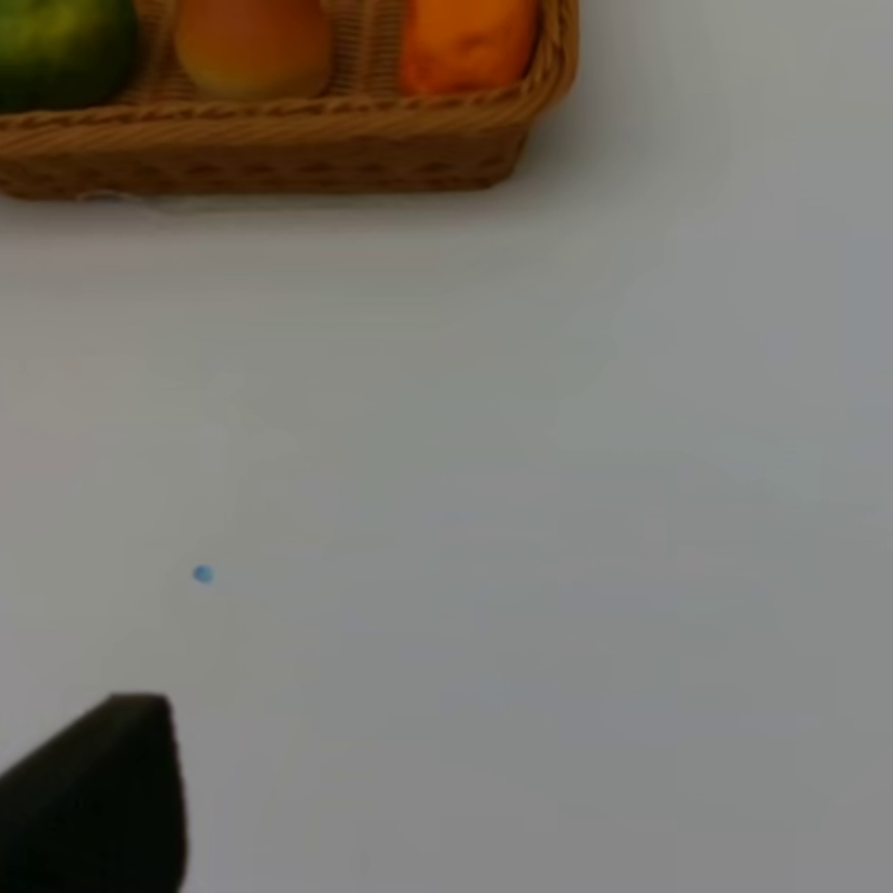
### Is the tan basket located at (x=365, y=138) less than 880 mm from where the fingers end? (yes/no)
Yes

